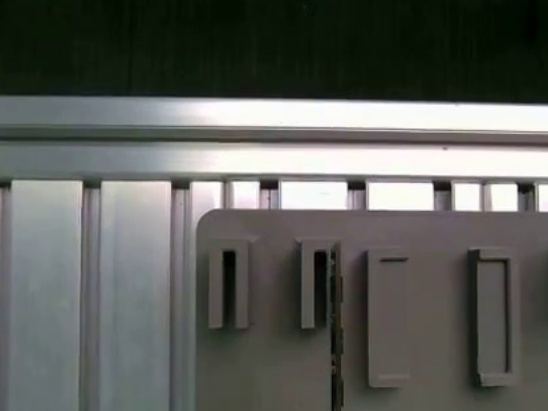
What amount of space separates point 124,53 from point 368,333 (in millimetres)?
996

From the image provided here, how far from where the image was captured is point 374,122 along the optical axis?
24.1cm

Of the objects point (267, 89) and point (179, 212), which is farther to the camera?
point (267, 89)

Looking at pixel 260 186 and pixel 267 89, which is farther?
pixel 267 89

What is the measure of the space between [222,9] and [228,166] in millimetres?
940

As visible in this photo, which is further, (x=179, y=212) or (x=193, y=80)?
(x=193, y=80)

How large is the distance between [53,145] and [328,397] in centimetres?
16.5

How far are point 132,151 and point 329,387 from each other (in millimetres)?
136

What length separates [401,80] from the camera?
1.084 meters

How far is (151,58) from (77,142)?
89.0cm

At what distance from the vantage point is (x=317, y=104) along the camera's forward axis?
0.796 ft

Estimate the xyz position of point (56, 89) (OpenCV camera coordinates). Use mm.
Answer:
(-425, -225, 1074)

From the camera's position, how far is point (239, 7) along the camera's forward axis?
43.33 inches

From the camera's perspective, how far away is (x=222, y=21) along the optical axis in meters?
1.095

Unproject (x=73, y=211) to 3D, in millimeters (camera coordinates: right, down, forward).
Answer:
(-88, 3, 237)

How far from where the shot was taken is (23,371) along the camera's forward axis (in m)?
0.229

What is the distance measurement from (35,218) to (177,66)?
892 mm

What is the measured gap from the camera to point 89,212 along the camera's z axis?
23.9 cm

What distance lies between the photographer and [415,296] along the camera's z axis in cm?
22.5

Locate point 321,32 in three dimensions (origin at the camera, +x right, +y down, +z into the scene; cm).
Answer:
(9.8, -34.8, 109.6)

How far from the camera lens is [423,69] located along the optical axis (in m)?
1.088
